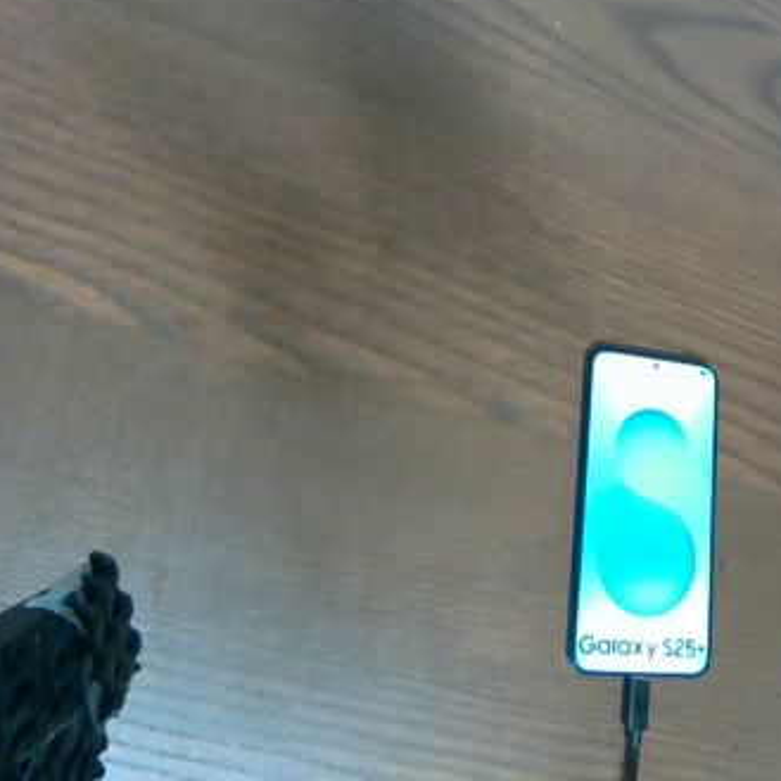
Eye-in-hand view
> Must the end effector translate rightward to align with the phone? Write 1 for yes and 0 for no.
1
